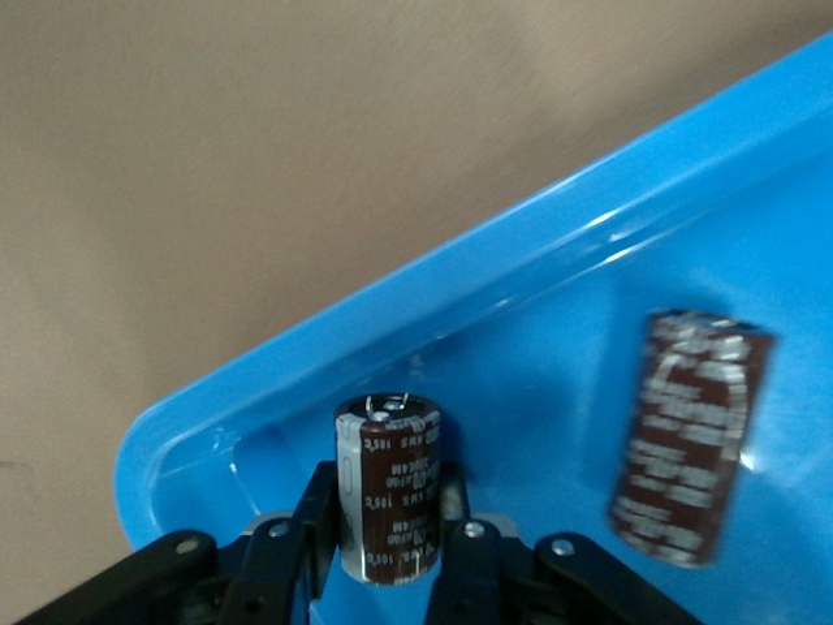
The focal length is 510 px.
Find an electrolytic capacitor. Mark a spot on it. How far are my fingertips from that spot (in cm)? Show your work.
Where the fingertips would meet: pixel (388, 508), depth ≈ 16.4 cm
Electrolytic capacitor: pixel (385, 430), depth ≈ 13.0 cm
Ahead = object depth - fingertip depth = 13.0 - 16.4 = -3.4 cm
Right of the fingertips ≈ 0.1 cm
Down from the fingertips ≈ -3.3 cm
Total distance = √(ahead² + right² + down²) = √((-3.4)² + 0.1² + (-3.3)²) = 4.7 cm
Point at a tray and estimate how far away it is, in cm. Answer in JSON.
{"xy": [513, 324], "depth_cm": 15.0}
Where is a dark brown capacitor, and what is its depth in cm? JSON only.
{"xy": [704, 358], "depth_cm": 11.5}
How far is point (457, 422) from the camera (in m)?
0.160
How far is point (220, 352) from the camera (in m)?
0.175
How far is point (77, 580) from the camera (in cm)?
20.8
